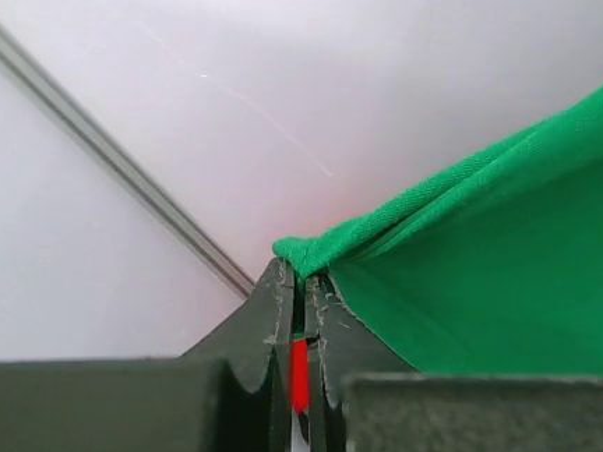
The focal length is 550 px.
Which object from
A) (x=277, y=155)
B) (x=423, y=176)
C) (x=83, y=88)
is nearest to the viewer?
(x=83, y=88)

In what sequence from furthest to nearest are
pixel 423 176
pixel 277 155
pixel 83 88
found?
pixel 423 176 > pixel 277 155 > pixel 83 88

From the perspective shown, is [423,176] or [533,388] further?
[423,176]

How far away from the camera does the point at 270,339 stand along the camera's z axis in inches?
3.55

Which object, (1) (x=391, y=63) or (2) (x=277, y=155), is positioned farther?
(2) (x=277, y=155)

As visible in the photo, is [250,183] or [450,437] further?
[250,183]

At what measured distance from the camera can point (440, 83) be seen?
0.805 meters

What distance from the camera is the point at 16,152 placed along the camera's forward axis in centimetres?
61.5

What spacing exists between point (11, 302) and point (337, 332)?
485 millimetres

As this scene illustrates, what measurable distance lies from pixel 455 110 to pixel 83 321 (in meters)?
0.605

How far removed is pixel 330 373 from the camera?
7.5 cm

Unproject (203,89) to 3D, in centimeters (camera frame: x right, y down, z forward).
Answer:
(-13.8, -19.1, 75.8)

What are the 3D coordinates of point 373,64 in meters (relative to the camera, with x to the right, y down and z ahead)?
(0.104, -0.232, 0.773)

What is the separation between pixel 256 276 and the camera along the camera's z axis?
95.6 centimetres

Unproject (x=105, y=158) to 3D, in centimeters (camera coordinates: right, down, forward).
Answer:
(-27.8, -9.6, 77.1)

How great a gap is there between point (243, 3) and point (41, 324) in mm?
459

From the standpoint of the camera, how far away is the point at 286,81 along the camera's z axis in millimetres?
769

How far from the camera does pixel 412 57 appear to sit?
77.7cm

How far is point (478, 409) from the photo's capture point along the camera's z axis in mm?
32

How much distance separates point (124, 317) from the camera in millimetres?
626

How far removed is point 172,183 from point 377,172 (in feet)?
1.062

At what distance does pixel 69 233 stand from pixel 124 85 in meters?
0.233

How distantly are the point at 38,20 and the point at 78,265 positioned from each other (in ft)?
1.062
